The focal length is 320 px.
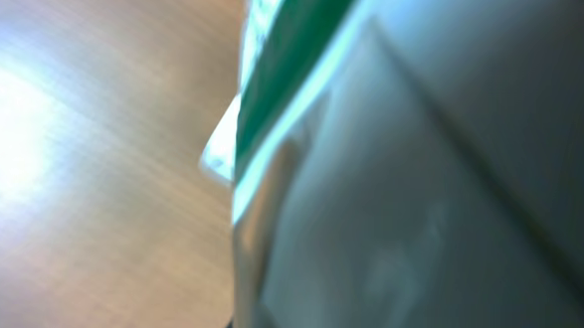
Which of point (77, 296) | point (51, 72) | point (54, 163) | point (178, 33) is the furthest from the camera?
point (178, 33)

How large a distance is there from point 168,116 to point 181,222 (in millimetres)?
112

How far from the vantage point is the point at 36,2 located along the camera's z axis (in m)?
0.326

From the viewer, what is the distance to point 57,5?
333 millimetres

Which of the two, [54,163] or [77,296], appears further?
[54,163]

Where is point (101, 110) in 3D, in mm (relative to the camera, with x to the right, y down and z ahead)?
(-187, -53, 317)

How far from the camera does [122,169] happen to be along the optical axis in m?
0.308

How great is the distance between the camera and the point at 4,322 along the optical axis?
247 mm

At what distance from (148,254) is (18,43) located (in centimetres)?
23.9

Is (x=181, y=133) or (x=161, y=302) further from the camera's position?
(x=181, y=133)

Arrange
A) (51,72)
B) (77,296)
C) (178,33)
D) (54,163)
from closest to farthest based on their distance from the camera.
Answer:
(77,296) → (54,163) → (51,72) → (178,33)

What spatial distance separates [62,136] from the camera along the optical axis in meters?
0.298

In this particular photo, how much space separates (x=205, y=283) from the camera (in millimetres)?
304

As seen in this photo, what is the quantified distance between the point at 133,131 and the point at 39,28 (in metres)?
0.139

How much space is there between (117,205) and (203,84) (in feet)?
0.512

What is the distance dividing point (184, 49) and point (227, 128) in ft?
0.470

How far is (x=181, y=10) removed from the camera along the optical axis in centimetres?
38.3

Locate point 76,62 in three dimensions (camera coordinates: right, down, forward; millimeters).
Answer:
(-217, -102, 323)

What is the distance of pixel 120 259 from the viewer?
0.937 ft

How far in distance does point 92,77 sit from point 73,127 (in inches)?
2.25

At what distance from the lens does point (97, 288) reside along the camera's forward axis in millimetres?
273

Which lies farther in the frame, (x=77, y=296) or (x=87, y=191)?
(x=87, y=191)

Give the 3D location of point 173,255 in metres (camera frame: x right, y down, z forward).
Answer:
(-0.111, 0.086, 0.302)
